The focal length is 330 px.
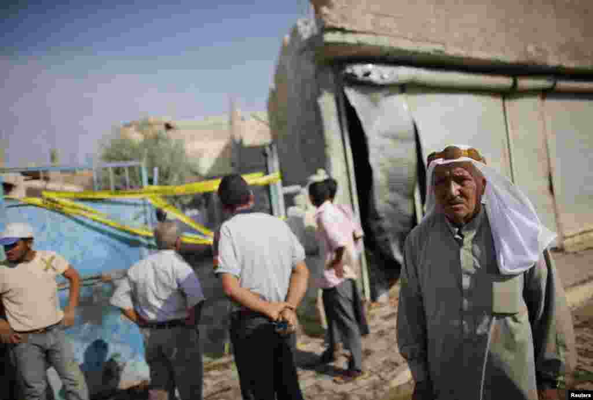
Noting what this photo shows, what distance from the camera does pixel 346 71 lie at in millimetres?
4383

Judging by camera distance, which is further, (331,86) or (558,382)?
(331,86)

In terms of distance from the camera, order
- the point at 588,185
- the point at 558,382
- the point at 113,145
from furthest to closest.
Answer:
the point at 113,145 → the point at 588,185 → the point at 558,382

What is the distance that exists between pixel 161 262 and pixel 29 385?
4.40 ft

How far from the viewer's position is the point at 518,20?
5.44 meters

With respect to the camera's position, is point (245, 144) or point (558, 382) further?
point (245, 144)

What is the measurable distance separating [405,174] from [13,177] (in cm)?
449

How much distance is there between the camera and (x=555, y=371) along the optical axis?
1.36 meters

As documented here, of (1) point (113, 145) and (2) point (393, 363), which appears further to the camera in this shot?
(1) point (113, 145)

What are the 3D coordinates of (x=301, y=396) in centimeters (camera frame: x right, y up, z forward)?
(3, -124, 210)

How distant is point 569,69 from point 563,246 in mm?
3231

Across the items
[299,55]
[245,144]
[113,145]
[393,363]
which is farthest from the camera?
[245,144]

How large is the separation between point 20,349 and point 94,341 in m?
0.97

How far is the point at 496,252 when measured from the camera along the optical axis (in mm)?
1379

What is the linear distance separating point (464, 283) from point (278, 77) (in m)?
9.77

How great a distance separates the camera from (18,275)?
2.56 metres

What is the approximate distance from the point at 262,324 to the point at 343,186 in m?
3.05

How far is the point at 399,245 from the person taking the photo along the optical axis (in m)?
4.80

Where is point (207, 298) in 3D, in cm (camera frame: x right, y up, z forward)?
(-177, -195, 659)

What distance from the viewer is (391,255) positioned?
4770 millimetres

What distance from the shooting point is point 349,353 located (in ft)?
10.9

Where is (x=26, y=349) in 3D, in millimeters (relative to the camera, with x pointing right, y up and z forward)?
(-2051, -1136, 2518)

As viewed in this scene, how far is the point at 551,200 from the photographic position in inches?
239
